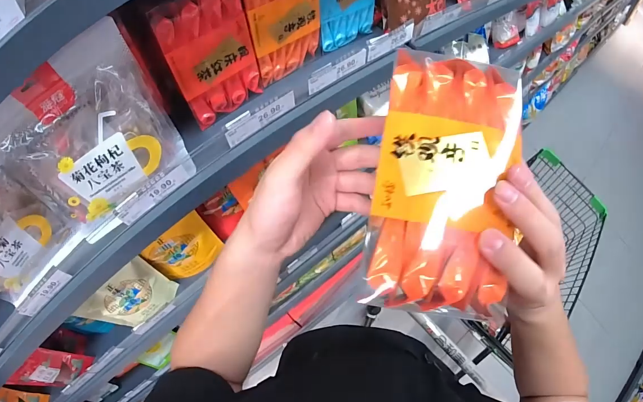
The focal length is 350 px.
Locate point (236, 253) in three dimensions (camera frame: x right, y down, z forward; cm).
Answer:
(-7.7, 4.7, 30.3)

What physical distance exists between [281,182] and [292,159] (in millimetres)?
19

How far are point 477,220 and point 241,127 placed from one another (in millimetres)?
294

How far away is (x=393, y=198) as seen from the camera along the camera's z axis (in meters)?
0.22

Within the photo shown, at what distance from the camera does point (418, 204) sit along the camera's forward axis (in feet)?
0.71

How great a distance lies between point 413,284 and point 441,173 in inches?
2.96

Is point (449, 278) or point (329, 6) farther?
point (329, 6)

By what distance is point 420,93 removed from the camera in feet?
0.77

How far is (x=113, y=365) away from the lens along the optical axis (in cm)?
54.5

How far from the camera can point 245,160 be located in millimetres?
441

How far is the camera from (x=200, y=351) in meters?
0.35

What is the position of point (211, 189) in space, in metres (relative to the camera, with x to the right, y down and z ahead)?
(-0.140, -0.015, 0.425)

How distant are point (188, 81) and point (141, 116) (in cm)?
7.1

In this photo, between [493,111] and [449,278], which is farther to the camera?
[493,111]

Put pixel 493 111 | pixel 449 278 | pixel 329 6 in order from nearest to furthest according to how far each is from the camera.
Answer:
pixel 449 278, pixel 493 111, pixel 329 6

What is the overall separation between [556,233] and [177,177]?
1.267 feet

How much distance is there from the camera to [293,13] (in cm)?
38.1

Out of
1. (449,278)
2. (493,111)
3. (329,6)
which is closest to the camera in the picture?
(449,278)

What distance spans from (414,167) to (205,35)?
269mm

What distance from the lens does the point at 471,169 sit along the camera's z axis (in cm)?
21.6

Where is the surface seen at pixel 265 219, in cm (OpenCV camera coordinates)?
(-4.5, 1.5, 27.5)

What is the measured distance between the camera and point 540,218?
7.41 inches
